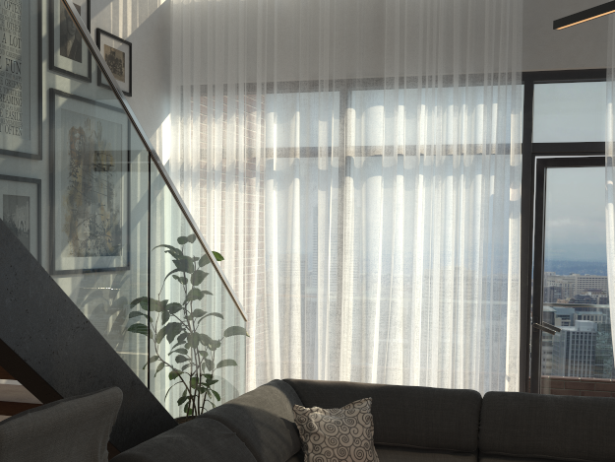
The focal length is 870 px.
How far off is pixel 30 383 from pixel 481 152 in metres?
3.64

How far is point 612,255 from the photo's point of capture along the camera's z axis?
5151 millimetres

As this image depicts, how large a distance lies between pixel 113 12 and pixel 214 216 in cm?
144

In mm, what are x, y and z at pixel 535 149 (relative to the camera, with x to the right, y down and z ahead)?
(1427, -508, 5507)

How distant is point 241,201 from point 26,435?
368 centimetres

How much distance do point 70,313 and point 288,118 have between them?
129 inches

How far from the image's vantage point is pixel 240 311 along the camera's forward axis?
4.18 m

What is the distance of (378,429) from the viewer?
3.84 metres

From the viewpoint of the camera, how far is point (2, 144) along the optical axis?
2.40 meters

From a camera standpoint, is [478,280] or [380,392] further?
[478,280]

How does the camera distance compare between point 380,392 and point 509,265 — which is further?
point 509,265

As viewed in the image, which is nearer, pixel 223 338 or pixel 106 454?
pixel 106 454

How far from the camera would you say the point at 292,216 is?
5810 millimetres

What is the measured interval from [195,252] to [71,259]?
3.16ft

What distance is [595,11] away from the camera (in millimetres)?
2535

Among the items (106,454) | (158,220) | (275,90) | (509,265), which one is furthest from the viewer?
(275,90)

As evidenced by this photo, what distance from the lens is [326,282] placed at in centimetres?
561

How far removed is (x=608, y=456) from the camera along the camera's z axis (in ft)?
11.7

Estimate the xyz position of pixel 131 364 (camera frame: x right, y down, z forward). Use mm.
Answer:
(-634, 481, 3111)

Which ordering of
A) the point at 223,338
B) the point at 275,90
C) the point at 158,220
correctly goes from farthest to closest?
the point at 275,90 → the point at 223,338 → the point at 158,220

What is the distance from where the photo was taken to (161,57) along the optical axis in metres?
5.98

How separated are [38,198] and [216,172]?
3281 mm

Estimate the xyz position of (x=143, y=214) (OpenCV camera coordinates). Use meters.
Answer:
(-0.60, -0.06, 3.20)
